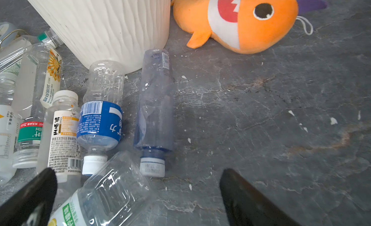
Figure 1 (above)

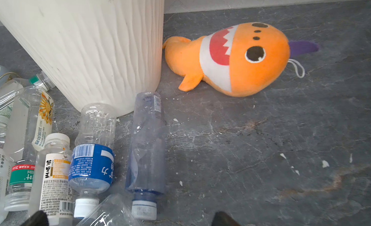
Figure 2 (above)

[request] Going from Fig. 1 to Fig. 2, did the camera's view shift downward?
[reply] no
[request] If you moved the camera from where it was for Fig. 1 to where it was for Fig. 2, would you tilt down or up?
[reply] up
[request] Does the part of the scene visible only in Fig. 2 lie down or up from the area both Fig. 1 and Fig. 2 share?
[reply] up
